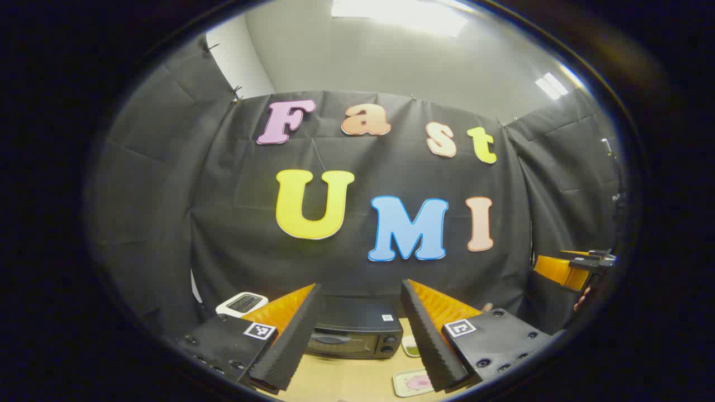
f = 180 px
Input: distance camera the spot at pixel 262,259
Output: 68.9cm
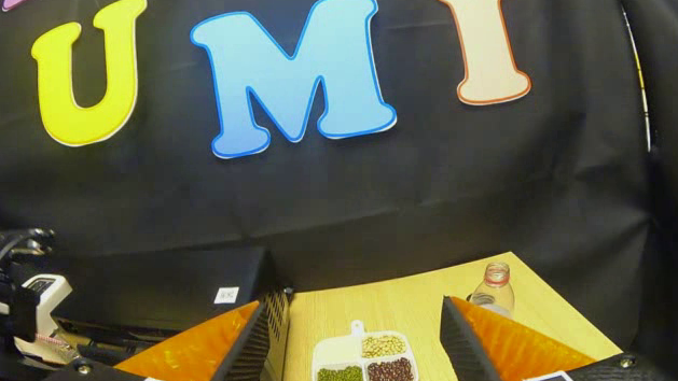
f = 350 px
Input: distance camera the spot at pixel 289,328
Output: 60.8cm
